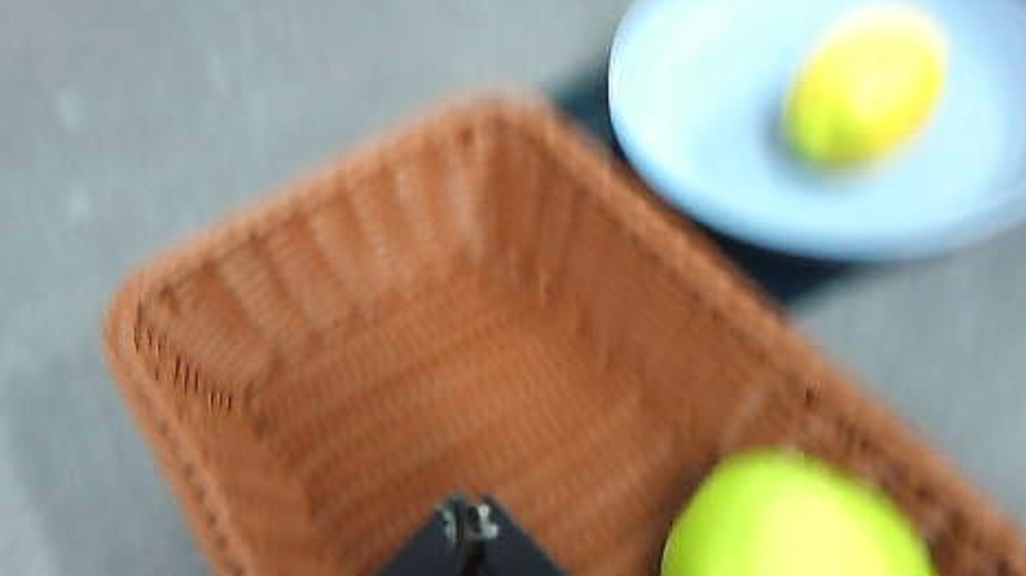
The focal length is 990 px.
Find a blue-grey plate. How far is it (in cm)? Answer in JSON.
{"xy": [712, 40], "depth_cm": 51.2}
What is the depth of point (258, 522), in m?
0.33
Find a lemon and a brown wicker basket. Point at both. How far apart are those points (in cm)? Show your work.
Lemon: at (864, 91), depth ≈ 41.3 cm
Brown wicker basket: at (469, 311), depth ≈ 41.9 cm
Difference in the image plane ≈ 18.6 cm
Depth difference = 41.9 - 41.3 = 0.6 cm
Straight-line distance = sqrt(difference in the image plane^2 + depth difference^2) = sqrt(18.6^2 + 0.6^2) = 18.6 cm
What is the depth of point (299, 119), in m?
0.52
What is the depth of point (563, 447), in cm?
37.4
